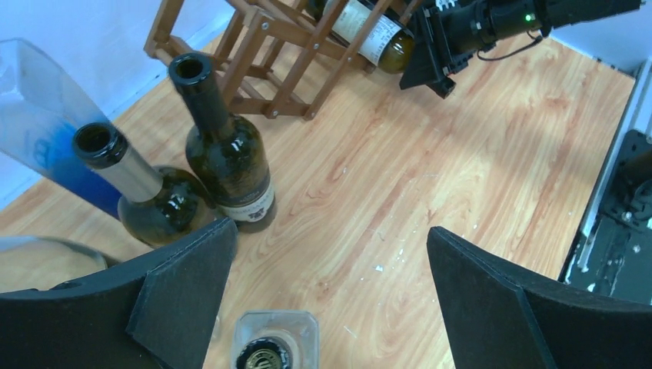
Q: Find the real distance, not the image one, between the spot at [623, 88] and the spot at [485, 101]. [cm] Round it. Spell it out.
A: Thirty centimetres
Q: Is the spot at [280, 53] more in the foreground than the spot at [92, 139]? Return a boolean.
A: False
Q: Along the viewing direction, how far away is the spot at [539, 207], in cm? Round it. Spell it out.
A: Fifty-three centimetres
Q: Work out how far the spot at [623, 88] is from the camera's viewpoint. [cm] Round it. Spell it out.
A: Sixty-five centimetres
